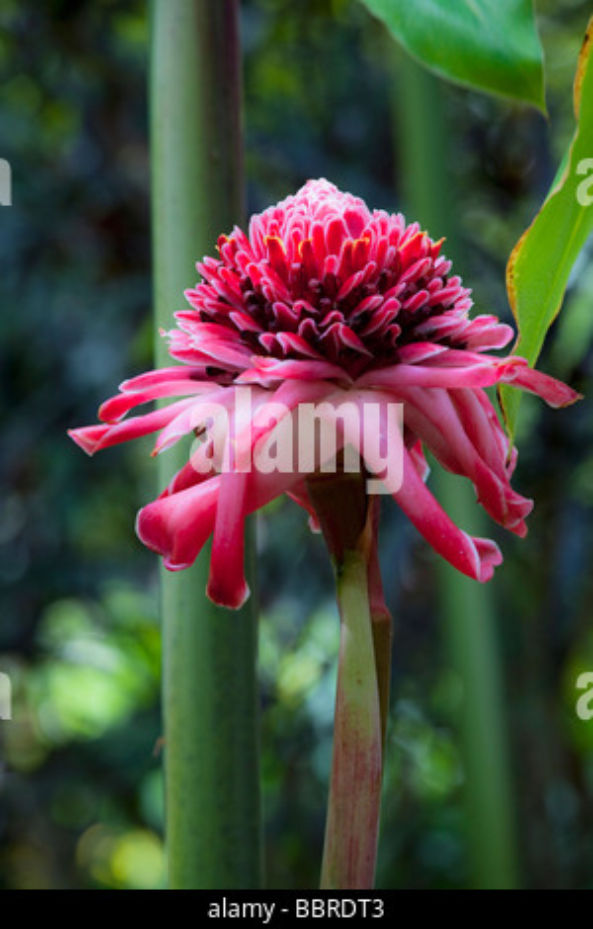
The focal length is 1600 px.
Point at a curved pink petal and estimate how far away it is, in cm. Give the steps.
Pixel: (445, 528)
Opposite edges: (404, 449), (489, 580)
Size in pixels = √((489 - 404)² + (580 - 449)²) = 156 px
Real size ≈ 4.2 cm
Depth = focal length × real size / size in pixels = 1600 × 4.2 / 156 = 43.1 cm
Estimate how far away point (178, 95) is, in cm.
54.3
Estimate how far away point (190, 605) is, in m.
0.530
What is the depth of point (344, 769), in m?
0.428
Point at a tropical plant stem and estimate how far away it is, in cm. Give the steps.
Pixel: (352, 742)
Opposite edges: (352, 888), (356, 552)
Size in pixels = √((356 - 352)² + (888 - 552)²) = 336 px
Real size ≈ 9.0 cm
Depth = focal length × real size / size in pixels = 1600 × 9.0 / 336 = 42.9 cm
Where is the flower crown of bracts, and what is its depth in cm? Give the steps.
Pixel: (331, 350)
Opposite edges: (70, 433), (512, 335)
Size in pixels = √((512 - 70)² + (433 - 335)²) = 453 px
Real size ≈ 12.7 cm
Depth = focal length × real size / size in pixels = 1600 × 12.7 / 453 = 44.9 cm
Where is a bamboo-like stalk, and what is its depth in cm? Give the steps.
Pixel: (459, 503)
Opposite edges: (406, 58), (495, 882)
Size in pixels = √((495 - 406)² + (882 - 58)²) = 829 px
Real size ≈ 47.1 cm
Depth = focal length × real size / size in pixels = 1600 × 47.1 / 829 = 90.9 cm
